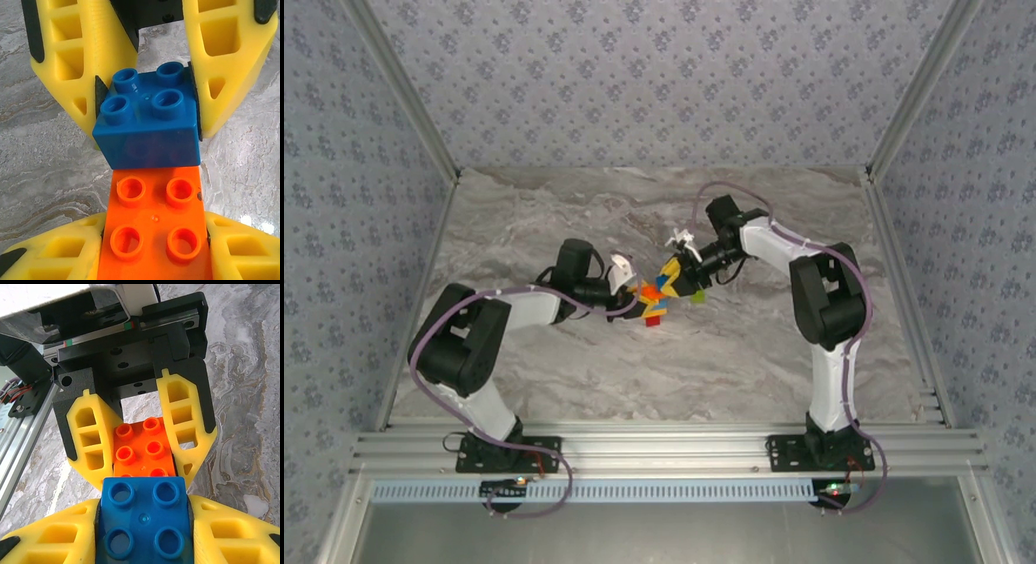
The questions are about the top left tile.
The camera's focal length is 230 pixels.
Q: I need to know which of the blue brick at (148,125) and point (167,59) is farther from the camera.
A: Point (167,59).
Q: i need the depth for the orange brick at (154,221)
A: 0.070 m.
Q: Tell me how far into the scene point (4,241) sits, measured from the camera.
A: 0.159 m.
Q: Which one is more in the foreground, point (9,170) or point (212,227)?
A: Point (212,227).
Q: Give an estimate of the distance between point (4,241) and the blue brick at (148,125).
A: 0.151 m.
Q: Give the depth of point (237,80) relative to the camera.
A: 0.065 m.
